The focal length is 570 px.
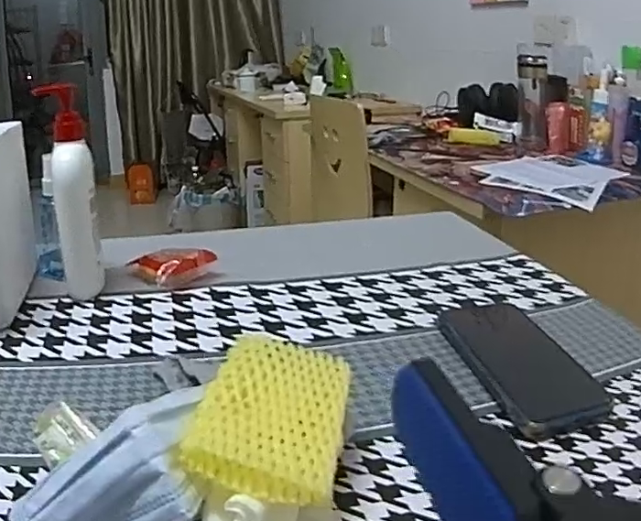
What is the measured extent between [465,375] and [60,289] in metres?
0.378

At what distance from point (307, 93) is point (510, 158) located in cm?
125.4

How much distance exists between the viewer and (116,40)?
346.5 centimetres

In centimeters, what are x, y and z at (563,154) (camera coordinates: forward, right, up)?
(117.3, 56.1, 21.9)

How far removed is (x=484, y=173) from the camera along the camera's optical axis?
988 mm

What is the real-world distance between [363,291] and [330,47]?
2677mm

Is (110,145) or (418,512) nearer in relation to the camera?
(418,512)

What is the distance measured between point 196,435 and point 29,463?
137 mm

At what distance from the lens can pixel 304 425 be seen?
0.827ft

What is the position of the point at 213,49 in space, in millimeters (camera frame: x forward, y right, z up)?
(3702, -711, 1477)

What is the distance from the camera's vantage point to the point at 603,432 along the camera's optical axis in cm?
32.6

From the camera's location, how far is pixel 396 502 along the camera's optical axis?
0.918 feet

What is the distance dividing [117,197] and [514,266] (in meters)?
3.388

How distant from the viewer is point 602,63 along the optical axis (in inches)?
46.77

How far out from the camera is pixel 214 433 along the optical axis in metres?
0.225

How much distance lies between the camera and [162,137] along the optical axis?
3.712 m

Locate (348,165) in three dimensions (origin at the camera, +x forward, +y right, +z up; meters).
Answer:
(1.296, 0.068, 0.218)

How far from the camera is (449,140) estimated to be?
1.276m

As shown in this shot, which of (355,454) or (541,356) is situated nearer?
(355,454)

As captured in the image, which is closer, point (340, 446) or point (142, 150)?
point (340, 446)

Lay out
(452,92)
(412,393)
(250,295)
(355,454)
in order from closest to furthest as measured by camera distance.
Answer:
(412,393) < (355,454) < (250,295) < (452,92)

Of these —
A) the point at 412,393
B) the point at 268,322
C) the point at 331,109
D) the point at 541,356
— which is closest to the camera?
the point at 412,393

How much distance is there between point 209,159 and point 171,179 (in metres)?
0.515
